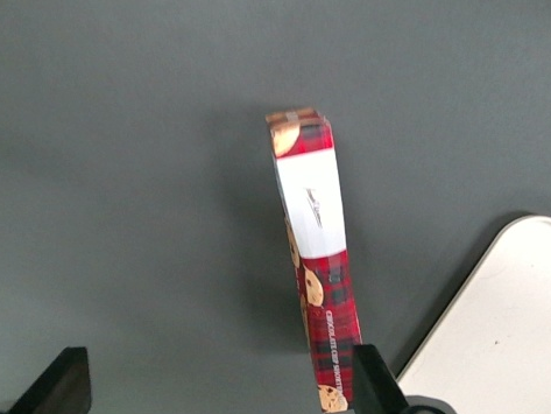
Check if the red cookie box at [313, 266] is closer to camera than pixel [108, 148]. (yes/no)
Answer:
yes
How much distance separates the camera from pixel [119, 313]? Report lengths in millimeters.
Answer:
440 millimeters
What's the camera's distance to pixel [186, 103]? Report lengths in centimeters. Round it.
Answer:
38 centimeters
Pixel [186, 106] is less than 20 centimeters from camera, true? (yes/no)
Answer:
no
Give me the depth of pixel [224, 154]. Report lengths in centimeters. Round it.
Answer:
39 centimeters
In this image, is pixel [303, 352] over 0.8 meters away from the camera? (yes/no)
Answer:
no
